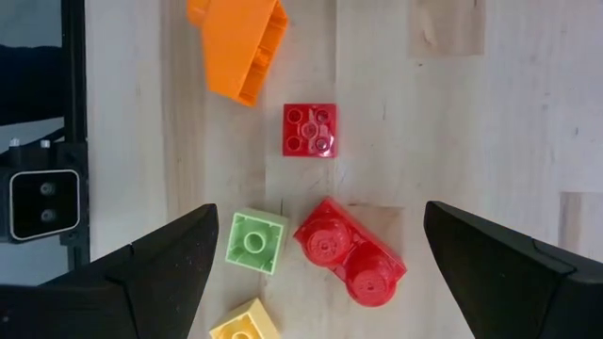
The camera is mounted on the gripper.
**Question:** In a photo editor, should I drag the orange block at (241,24) left or right to bring it horizontally closer to the red block at (344,249)?
**Answer:** right

**Question:** If a vertical crop line were drawn between the orange block at (241,24) and the red block at (344,249), which side, left or right, should you keep to retain the orange block at (241,24)?
**Answer:** left

